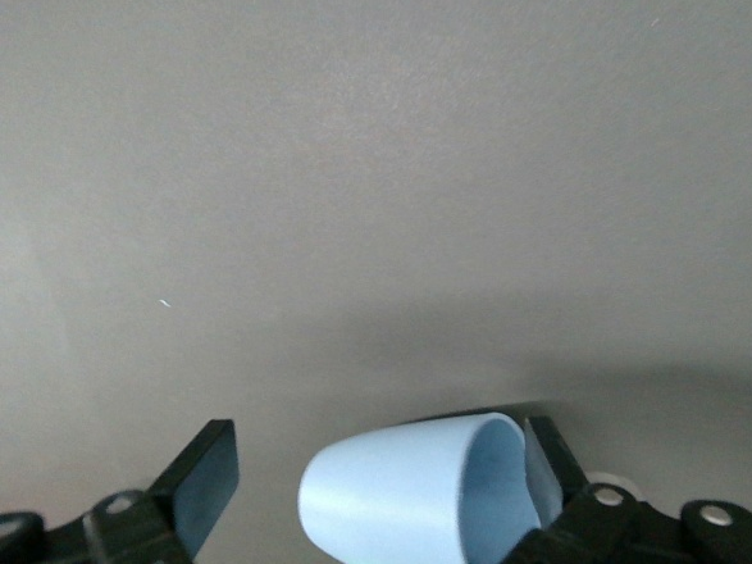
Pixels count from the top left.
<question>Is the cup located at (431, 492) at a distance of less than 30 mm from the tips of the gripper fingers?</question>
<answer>No.</answer>
